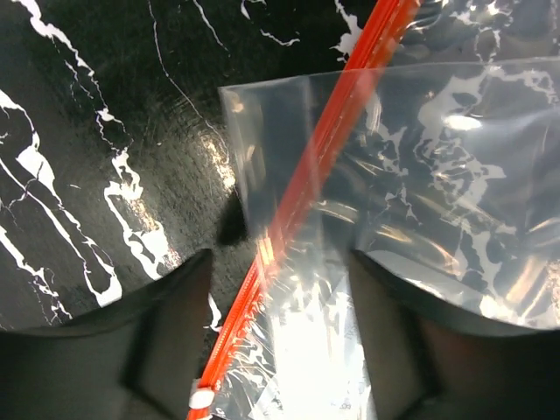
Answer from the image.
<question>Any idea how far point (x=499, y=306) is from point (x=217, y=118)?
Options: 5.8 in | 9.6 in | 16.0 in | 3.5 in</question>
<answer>5.8 in</answer>
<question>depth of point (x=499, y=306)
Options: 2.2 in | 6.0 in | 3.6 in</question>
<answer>6.0 in</answer>
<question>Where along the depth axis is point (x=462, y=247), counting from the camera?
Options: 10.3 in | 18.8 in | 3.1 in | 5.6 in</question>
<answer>5.6 in</answer>
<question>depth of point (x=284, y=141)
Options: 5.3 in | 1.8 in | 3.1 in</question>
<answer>5.3 in</answer>
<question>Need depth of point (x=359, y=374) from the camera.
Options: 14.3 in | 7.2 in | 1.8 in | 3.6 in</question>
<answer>7.2 in</answer>
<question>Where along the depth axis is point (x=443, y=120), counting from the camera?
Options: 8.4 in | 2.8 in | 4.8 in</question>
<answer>4.8 in</answer>
